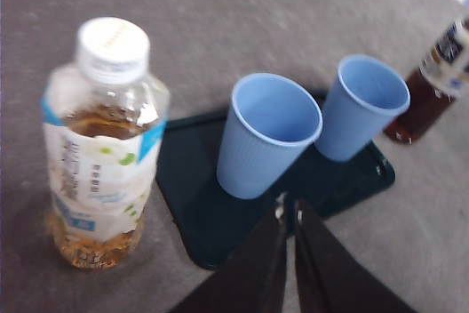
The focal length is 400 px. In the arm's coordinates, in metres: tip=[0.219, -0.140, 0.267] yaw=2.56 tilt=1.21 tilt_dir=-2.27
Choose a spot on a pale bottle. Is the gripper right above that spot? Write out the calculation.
Pale bottle: at (101, 143)
Where the gripper would land: below the image
Gap right in the image ~ -0.080 m
Gap up in the image ~ 0.073 m
Image right, in the arm's axes = (cos(yaw), sin(yaw)) = (cos(2.56), sin(2.56)) = (-0.836, 0.549)
Image up, in the arm's axes = (-sin(yaw), cos(yaw)) = (-0.549, -0.836)
Move = gap right * image right + gap up * image up = -0.080 * (-0.836, 0.549) + 0.073 * (-0.549, -0.836) = (0.027, -0.105) m
Target = tip + move = (0.219, -0.140) + (0.027, -0.105) = (0.246, -0.245) m
Distance to move = sqrt(0.027**2 + (-0.105)**2) = 0.108 m
Lined up (within 0.02 m)? 0.108 >= 0.02, so no
